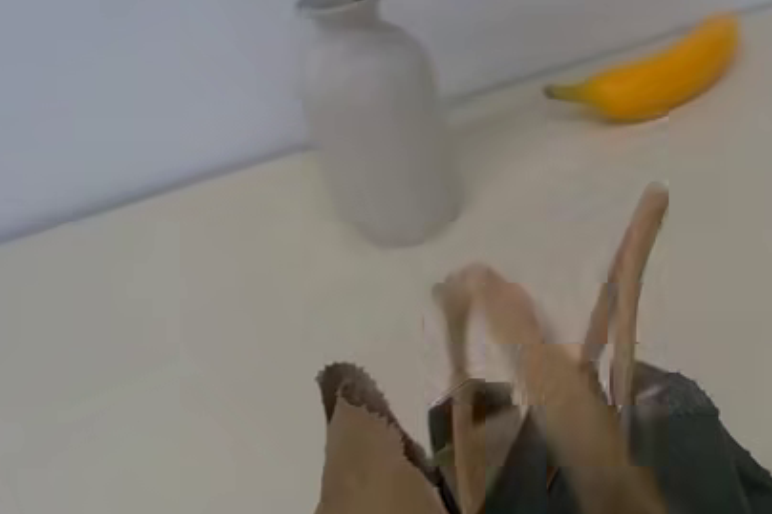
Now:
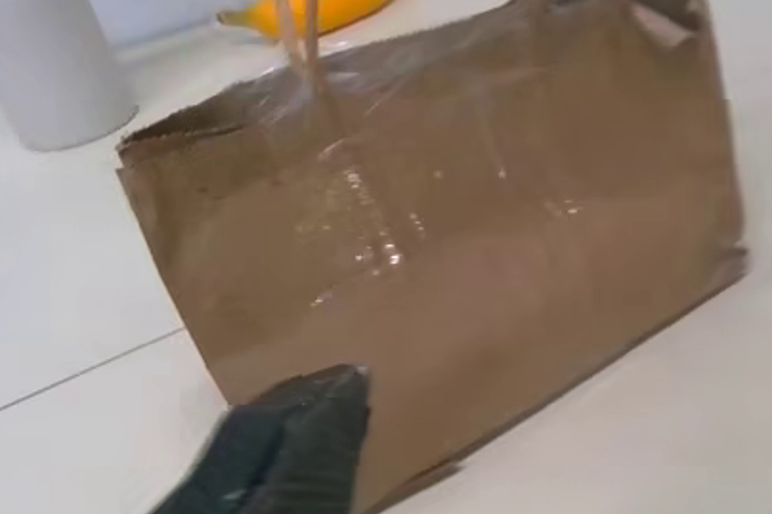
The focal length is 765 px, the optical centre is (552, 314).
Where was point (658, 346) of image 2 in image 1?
out of view
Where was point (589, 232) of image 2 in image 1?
out of view
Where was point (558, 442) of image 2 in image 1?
out of view
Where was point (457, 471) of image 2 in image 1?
out of view
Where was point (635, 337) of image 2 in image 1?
out of view
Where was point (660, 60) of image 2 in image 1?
out of view
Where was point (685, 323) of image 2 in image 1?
out of view
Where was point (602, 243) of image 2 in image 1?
out of view
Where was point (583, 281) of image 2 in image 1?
out of view
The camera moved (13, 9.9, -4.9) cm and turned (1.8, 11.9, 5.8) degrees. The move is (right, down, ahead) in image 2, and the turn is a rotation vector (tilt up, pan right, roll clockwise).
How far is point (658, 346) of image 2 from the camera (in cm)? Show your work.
Same point in image 1: out of view, so can't triangulate
Depth ≈ 30.5 cm
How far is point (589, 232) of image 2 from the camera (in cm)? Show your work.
Same point in image 1: out of view, so can't triangulate
Depth ≈ 27.8 cm
